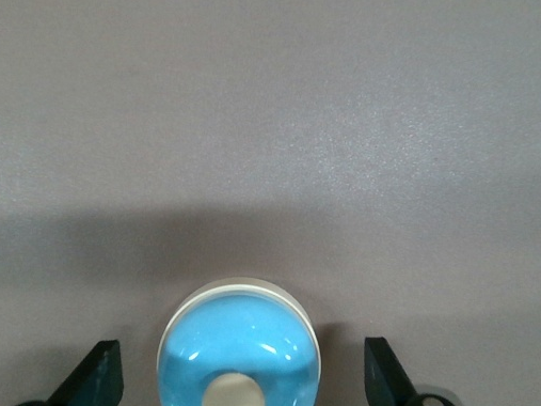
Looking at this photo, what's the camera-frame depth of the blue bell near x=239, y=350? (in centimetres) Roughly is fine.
Depth: 14 cm.
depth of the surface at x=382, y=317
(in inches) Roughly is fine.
Looks like 7 in.
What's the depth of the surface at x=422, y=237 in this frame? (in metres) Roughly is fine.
Looks like 0.17 m.
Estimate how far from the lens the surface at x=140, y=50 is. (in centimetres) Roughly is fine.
The depth is 17 cm.
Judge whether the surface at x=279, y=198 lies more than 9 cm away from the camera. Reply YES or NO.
YES
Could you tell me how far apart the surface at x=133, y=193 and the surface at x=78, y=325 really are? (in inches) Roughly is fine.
They're about 2 in apart.
